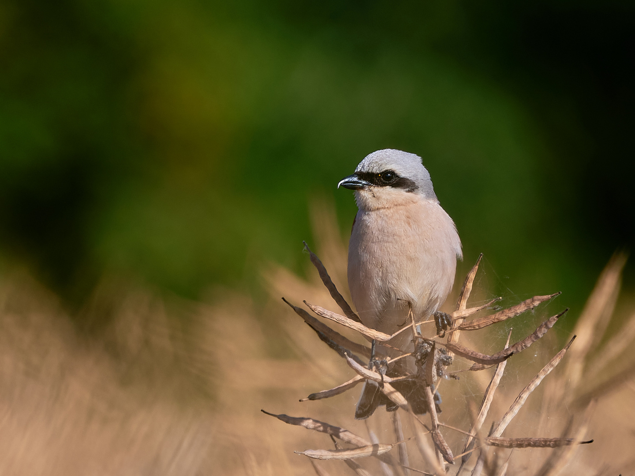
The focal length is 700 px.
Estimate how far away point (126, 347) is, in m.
0.343
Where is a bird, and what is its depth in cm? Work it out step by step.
Position in the image: (398, 251)
Endpoints: (392, 407), (400, 150)
Apparent size = √((400 − 392)² + (407 − 150)²) = 257 px
Real size ≈ 11.5 cm
Depth = focal length × real size / apparent size = 700 × 11.5 / 257 = 31.3 cm
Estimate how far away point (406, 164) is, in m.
0.342
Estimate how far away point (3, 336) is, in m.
0.309
